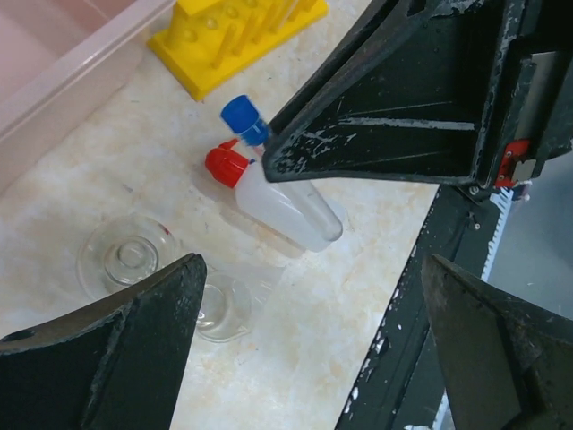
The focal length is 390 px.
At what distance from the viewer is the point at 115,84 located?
363mm

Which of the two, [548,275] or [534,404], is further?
[548,275]

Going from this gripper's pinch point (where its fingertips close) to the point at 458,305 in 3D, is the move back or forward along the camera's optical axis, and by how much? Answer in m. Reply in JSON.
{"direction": "back", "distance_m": 0.042}

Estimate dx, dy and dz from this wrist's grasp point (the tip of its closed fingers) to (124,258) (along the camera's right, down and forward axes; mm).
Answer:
(-128, 13, 143)

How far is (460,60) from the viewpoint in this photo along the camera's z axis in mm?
123

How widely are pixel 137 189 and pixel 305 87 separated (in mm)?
279

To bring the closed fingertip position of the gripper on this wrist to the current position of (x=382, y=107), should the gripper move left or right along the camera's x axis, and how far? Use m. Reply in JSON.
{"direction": "right", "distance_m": 0.024}

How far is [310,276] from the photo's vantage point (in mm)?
430

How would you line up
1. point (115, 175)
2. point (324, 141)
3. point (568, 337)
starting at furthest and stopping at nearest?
point (115, 175), point (324, 141), point (568, 337)

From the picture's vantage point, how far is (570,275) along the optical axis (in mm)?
602

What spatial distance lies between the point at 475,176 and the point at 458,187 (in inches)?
17.35

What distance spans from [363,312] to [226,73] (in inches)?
12.25

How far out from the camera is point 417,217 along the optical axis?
0.508 m

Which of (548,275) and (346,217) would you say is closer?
(346,217)

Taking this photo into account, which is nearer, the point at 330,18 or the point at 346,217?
the point at 346,217

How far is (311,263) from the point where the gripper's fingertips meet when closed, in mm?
287

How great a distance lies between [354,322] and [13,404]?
1.342 ft

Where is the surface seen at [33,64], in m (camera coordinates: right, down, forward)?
(-0.230, -0.138, 0.365)

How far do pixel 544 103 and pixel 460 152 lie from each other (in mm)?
32

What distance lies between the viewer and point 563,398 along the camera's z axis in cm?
6.2

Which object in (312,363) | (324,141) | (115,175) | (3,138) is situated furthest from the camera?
(312,363)

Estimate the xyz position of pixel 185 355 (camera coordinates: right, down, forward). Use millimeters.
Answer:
(-33, 46, 130)

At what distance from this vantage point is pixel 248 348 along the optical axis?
388 millimetres

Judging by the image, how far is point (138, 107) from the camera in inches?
15.62

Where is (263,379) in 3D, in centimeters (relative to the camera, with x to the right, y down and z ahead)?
(-2.2, 16.4, 38.7)

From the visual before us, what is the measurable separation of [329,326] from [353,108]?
0.333 metres

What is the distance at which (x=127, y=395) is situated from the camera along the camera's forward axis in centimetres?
9.0
